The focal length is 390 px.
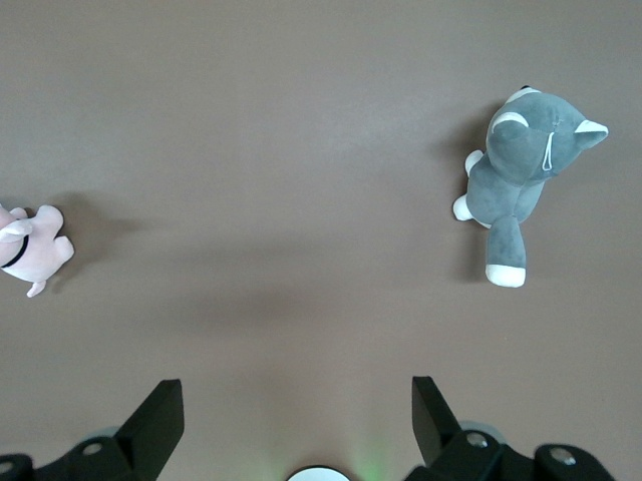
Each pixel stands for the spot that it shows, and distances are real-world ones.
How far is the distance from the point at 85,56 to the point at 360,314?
599mm

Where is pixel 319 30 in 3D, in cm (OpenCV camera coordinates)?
(-0.6, -32.1, 58.5)

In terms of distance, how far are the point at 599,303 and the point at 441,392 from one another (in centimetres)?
30.8

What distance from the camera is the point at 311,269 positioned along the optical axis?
0.649 metres

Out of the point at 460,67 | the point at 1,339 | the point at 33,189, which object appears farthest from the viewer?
the point at 1,339

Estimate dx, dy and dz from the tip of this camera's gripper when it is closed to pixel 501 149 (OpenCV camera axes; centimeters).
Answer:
(23.6, -17.7, 32.6)

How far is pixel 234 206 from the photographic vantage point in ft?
2.076

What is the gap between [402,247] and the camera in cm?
64.1

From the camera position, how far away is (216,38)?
58.9cm

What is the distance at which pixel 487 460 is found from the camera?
0.095m

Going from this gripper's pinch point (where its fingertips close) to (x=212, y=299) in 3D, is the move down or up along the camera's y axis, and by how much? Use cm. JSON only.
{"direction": "down", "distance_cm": 3.7}

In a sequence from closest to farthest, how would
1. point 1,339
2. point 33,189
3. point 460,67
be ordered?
point 460,67, point 33,189, point 1,339

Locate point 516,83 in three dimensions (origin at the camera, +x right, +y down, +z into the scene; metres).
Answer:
(0.297, -0.245, 0.594)

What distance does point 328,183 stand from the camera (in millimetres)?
625

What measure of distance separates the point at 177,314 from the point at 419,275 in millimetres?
418

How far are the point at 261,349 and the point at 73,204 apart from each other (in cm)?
39.4

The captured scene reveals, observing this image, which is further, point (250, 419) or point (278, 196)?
point (250, 419)

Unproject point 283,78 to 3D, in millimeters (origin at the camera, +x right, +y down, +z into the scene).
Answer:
(-62, -253, 598)

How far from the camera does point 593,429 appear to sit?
27.30 inches

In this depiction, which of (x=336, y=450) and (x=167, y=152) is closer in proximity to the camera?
(x=167, y=152)

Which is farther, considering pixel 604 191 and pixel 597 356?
pixel 597 356

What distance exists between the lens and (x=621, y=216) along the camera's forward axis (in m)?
0.628

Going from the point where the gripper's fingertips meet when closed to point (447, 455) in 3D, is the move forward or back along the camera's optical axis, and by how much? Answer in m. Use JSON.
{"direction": "back", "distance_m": 0.065}

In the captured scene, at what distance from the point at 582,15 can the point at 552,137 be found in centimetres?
26.7

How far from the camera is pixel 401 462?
709 mm

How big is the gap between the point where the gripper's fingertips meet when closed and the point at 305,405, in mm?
577

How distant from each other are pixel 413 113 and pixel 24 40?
2.002 ft
